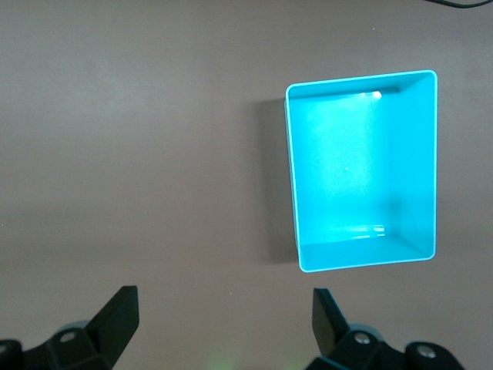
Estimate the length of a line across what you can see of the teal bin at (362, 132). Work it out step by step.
True size ≈ 32.7 cm
Opposite edges: (359, 77), (375, 264)
Size in the image = √((375 − 359)² + (264 − 77)²) = 188 px
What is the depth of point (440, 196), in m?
0.612
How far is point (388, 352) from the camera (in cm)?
10.3
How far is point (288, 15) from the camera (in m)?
0.550
